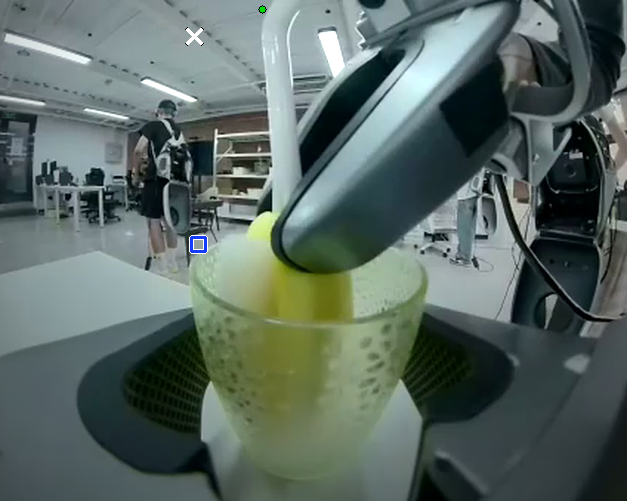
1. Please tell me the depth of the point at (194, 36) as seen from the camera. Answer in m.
1.68
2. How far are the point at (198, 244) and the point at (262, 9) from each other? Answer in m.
3.03
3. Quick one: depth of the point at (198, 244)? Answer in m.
2.82
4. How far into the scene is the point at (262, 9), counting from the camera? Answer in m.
1.50
